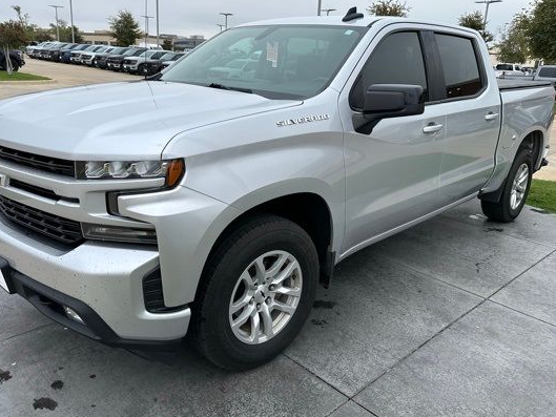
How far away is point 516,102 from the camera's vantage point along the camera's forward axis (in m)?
4.82

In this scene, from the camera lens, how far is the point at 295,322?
2945 mm

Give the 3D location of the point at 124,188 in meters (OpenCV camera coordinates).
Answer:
(-0.63, -0.08, 2.11)

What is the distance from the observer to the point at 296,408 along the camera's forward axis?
2.57m

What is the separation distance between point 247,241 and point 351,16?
6.50 feet

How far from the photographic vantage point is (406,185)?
3.53 meters

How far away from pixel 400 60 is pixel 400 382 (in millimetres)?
2097

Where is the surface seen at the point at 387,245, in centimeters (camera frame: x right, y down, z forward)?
(100, 34, 475)

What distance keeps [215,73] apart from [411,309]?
2.13 metres

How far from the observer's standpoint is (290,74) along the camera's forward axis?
325 centimetres

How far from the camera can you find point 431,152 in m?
3.68

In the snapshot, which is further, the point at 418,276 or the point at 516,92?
the point at 516,92

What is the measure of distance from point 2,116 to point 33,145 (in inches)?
20.3

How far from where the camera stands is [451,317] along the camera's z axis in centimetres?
352

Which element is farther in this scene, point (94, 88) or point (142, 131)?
point (94, 88)

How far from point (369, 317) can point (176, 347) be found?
1.55m

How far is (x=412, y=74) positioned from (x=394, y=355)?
1.93 meters

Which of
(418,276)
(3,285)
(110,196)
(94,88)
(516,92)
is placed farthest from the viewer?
(516,92)

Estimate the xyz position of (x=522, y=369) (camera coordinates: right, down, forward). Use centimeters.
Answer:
(140, 92, 298)

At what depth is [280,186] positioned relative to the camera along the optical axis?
2541mm

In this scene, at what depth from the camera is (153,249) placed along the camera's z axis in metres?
2.15

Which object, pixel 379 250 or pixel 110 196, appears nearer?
pixel 110 196

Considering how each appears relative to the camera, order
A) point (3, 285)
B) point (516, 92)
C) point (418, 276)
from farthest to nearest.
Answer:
point (516, 92), point (418, 276), point (3, 285)
